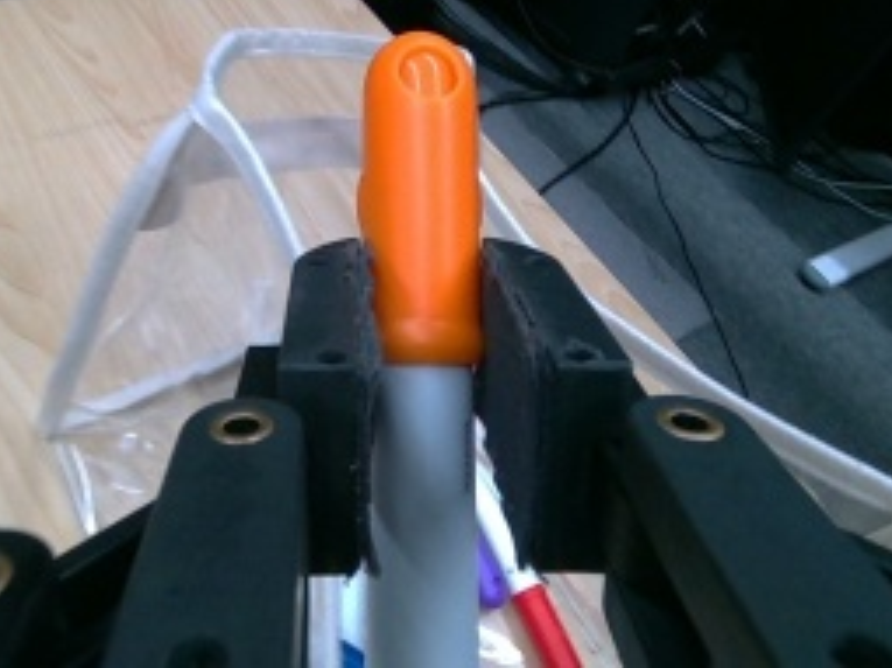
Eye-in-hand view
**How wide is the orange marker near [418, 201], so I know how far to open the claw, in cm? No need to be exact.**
About 2 cm.

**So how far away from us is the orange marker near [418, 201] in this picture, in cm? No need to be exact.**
Somewhere near 12 cm.

